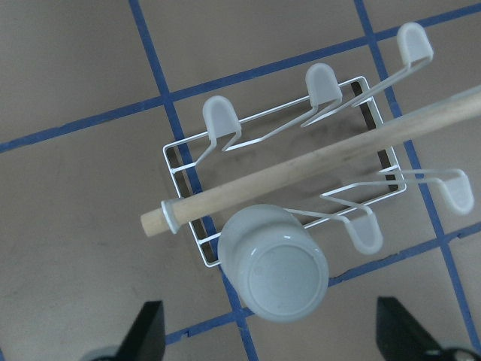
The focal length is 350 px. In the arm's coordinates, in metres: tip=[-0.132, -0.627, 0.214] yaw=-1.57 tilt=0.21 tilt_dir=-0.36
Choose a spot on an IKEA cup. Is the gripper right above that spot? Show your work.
IKEA cup: at (274, 262)
Going straight down, the gripper lands at: (256, 287)
Error right in the picture ≈ 0.011 m
Error up in the picture ≈ 0.014 m
Picture right, in the arm's axes = (cos(yaw), sin(yaw)) = (cos(-1.57), sin(-1.57)) = (0.001, -1.000)
Picture up, in the arm's axes = (-sin(yaw), cos(yaw)) = (1.000, 0.001)
Move = error right * picture right + error up * picture up = 0.011 * (0.001, -1.000) + 0.014 * (1.000, 0.001) = (0.014, -0.011) m
New position = tip + move = (-0.132, -0.627) + (0.014, -0.011) = (-0.118, -0.638) m
Length of the move = sqrt(0.014^2 + (-0.011)^2) = 0.018 m
Lined up (within 0.02 m)? 0.018 < 0.02, so yes
